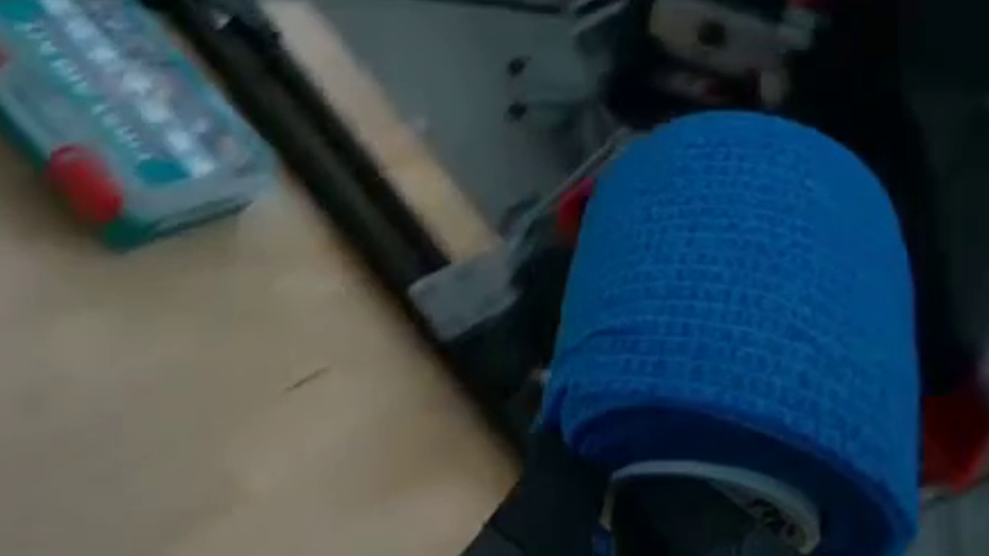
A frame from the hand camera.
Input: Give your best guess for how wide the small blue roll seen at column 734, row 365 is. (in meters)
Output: About 0.048 m
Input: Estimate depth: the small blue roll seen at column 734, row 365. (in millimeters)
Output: About 87 mm
